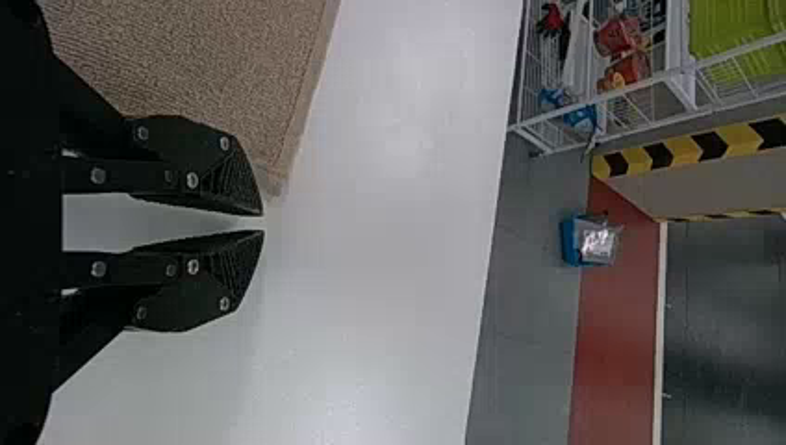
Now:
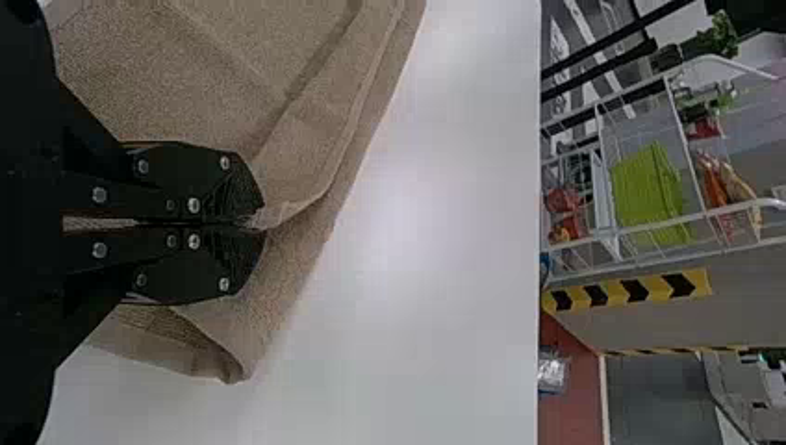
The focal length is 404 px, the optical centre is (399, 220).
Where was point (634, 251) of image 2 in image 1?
[713, 91]
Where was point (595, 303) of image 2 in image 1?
[657, 164]
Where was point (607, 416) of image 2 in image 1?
[663, 284]
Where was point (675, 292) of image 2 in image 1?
[766, 142]
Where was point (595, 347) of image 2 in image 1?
[656, 214]
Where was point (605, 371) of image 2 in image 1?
[666, 239]
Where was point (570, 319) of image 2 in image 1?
[625, 185]
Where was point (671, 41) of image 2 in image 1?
out of view
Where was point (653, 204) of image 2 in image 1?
[748, 19]
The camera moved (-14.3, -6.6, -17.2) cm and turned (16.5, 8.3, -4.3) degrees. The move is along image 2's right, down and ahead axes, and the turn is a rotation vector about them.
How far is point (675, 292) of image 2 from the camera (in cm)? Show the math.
Same point in image 1: (766, 142)
Lens distortion: small
With the camera's turn undone = (766, 142) rotated by (-16.5, -8.3, 4.3) degrees = (670, 284)
Shift in y = 284 − 292 = -8 px, too small to triangulate
Depth by eye ≈ 187.4 cm
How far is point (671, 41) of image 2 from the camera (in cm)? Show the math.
Same point in image 1: out of view, so can't triangulate
Depth by eye ≈ 790.7 cm
